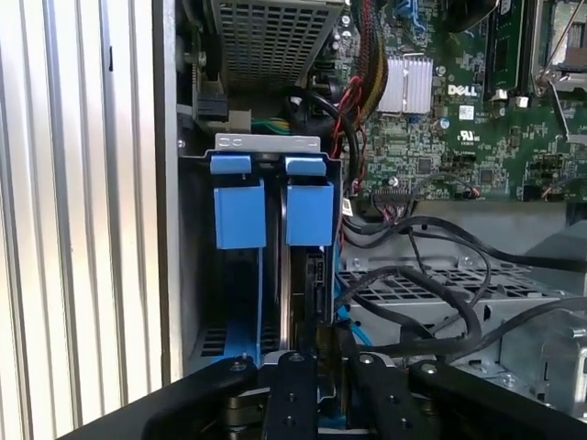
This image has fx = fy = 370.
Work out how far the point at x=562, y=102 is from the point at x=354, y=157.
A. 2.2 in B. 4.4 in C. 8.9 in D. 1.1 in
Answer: C
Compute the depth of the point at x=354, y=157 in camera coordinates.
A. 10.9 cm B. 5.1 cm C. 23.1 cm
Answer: C
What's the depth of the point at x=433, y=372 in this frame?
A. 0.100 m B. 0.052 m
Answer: A
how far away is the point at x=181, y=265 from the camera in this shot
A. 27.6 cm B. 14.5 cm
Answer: B
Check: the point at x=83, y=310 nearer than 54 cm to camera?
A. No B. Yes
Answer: B
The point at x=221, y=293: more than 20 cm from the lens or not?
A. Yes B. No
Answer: A
